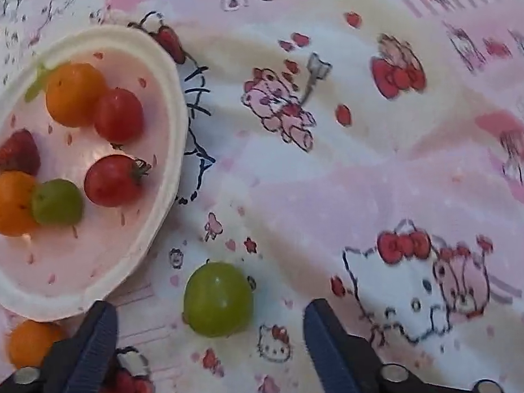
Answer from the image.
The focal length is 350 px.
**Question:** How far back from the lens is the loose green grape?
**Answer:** 14.2 cm

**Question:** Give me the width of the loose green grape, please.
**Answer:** 3.0 cm

